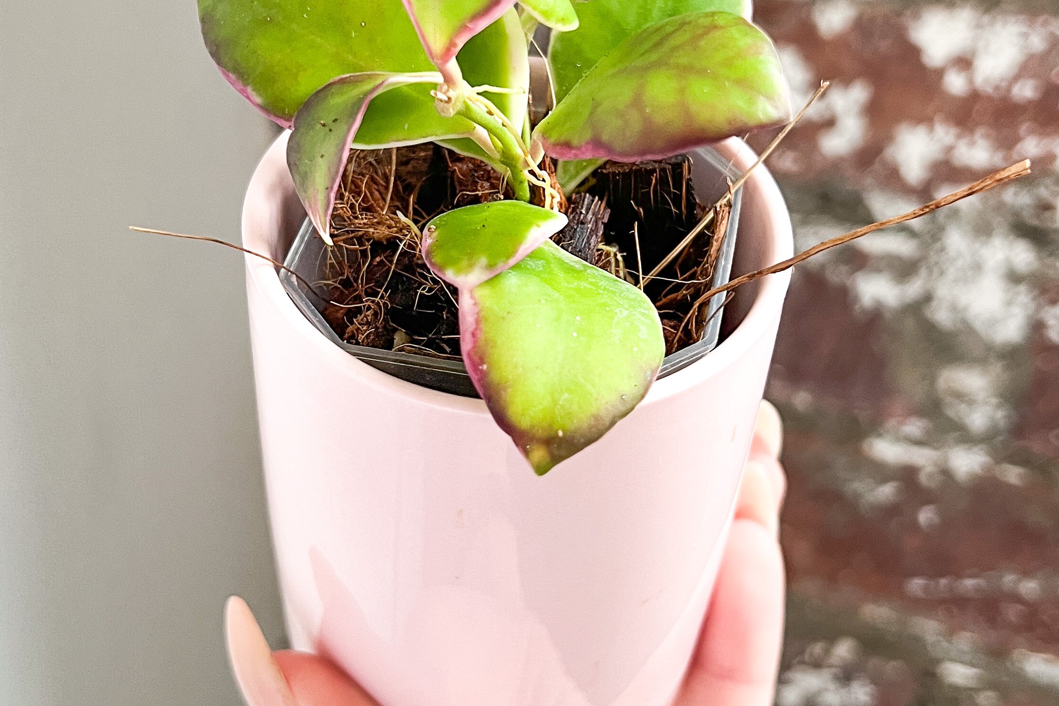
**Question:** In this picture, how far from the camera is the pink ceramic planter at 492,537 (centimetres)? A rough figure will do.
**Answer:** The pink ceramic planter at 492,537 sits about 24cm away.

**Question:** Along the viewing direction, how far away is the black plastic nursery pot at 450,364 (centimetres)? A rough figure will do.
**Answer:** Close to 23cm.

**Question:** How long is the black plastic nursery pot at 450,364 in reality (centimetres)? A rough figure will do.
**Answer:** It measures roughly 7cm.

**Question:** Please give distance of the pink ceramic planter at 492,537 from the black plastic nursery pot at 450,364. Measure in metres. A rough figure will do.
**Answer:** Estimated: 0.03m.

